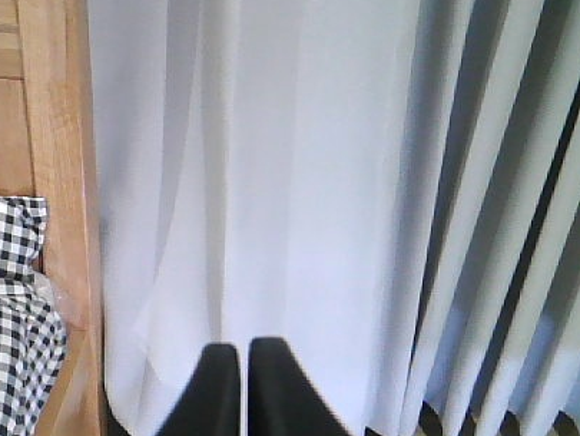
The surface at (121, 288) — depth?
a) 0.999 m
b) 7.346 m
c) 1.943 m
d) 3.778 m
a)
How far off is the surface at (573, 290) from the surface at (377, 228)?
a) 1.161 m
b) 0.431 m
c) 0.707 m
b)
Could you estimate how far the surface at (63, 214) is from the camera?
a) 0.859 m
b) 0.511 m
a)
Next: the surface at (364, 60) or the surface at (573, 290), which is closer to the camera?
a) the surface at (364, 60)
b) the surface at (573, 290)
a)
